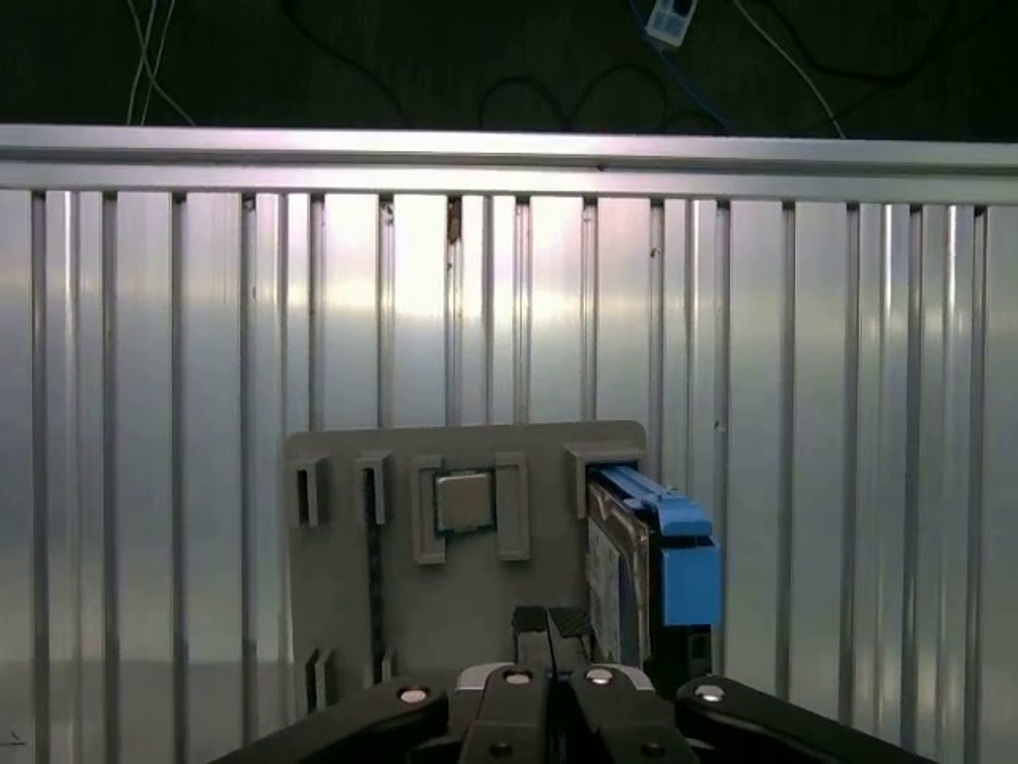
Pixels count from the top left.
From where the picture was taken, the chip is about 35.3 cm away.
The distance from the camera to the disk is 26.0 cm.
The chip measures 3.2 cm across.
